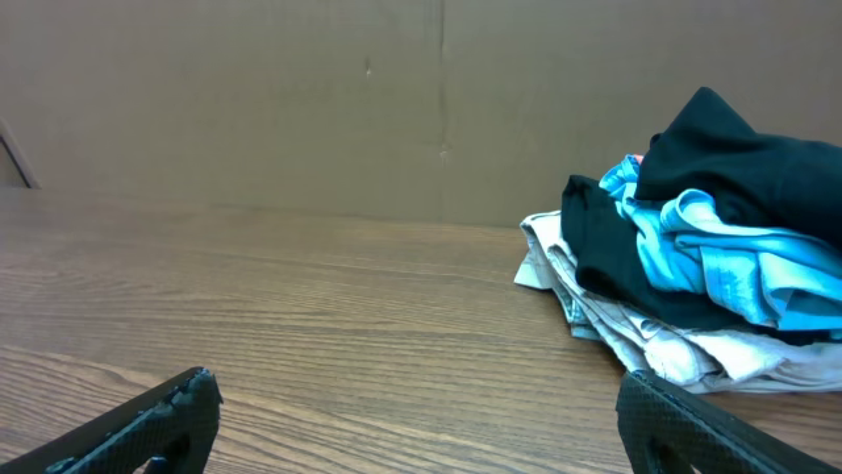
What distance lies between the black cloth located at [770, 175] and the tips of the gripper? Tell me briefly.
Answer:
Looks like 32.6 centimetres.
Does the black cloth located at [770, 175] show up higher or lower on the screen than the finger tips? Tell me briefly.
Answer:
In the camera image, the black cloth located at [770, 175] appears higher than the finger tips.
